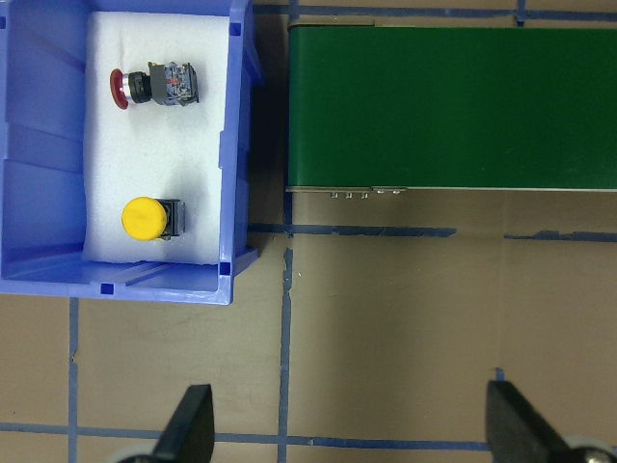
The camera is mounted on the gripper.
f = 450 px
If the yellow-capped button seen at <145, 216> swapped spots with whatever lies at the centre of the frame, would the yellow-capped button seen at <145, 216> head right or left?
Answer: right
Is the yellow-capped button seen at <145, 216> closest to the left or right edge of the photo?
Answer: left
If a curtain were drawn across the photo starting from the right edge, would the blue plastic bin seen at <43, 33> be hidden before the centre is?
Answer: no
